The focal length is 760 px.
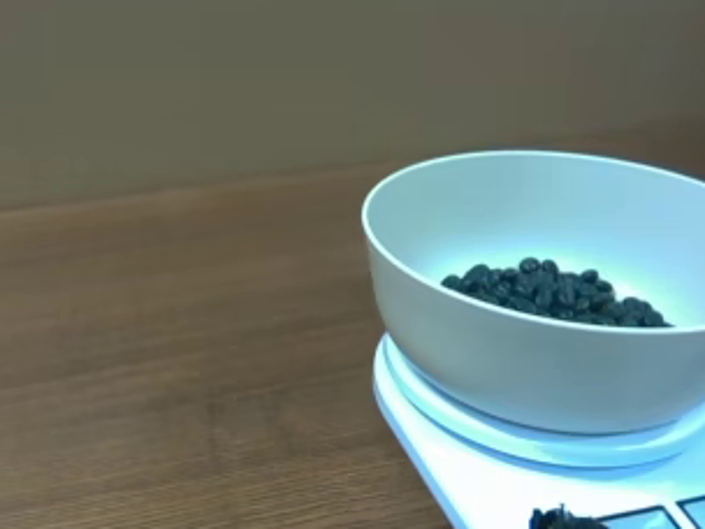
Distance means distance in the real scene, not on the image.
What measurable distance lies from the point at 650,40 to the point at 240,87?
36.8 cm

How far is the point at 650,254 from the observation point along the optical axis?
0.39 metres

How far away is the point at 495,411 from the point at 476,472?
2.7 centimetres

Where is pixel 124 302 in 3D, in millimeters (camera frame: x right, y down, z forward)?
(-144, 24, 457)

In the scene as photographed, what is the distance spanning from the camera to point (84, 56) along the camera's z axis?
21.38 inches

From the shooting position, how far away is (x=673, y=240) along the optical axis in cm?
38.5

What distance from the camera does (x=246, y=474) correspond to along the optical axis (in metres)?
0.34

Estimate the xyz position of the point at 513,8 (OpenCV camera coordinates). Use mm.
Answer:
(127, -209, 657)

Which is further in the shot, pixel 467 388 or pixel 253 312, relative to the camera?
pixel 253 312

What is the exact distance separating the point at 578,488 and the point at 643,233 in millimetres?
142

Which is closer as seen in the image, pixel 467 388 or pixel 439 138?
pixel 467 388

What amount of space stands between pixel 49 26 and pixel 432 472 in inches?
16.38

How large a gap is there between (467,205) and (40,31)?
0.34 m

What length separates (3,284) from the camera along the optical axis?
46.9 cm

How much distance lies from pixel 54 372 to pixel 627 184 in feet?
1.01

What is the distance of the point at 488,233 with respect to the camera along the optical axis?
0.42 meters

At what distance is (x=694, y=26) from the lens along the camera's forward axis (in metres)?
0.73

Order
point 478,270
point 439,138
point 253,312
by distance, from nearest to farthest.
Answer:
point 478,270
point 253,312
point 439,138

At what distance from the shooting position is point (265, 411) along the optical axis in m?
0.38

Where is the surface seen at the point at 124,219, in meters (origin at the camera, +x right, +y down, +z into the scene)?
(-0.176, -0.035, 0.560)

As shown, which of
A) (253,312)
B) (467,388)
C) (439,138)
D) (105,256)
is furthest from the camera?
(439,138)

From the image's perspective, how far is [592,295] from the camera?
0.39 meters

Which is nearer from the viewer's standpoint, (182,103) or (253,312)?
(253,312)
